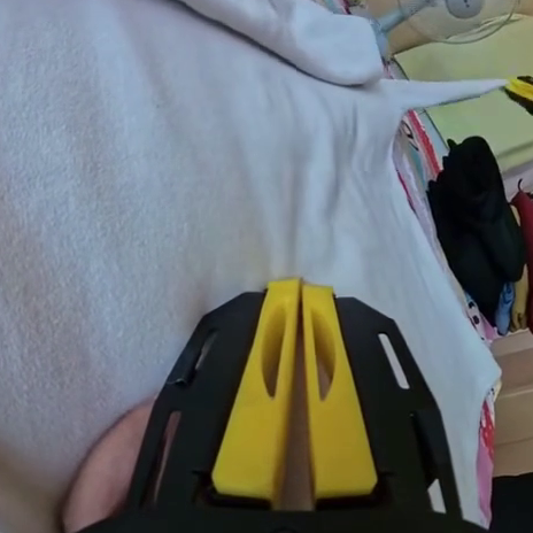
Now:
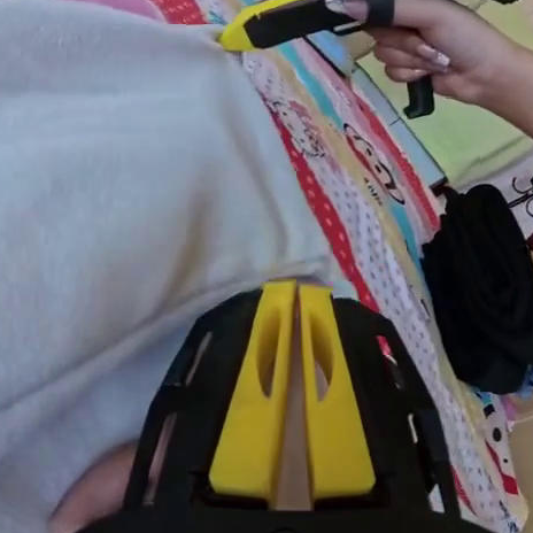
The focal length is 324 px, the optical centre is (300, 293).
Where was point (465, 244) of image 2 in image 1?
[461, 175]
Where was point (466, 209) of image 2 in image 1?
[464, 153]
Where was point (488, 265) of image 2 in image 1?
[476, 188]
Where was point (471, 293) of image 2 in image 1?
[462, 205]
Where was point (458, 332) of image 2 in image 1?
[452, 234]
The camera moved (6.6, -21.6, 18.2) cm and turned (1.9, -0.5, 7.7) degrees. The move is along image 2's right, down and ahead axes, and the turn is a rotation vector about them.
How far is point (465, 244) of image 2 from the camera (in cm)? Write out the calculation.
Match in image 1: (461, 175)
Lens distortion: too large to triangulate
Estimated depth ≈ 49.2 cm
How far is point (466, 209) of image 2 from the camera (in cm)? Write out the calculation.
Match in image 1: (464, 153)
Lens distortion: too large to triangulate
Estimated depth ≈ 50.0 cm
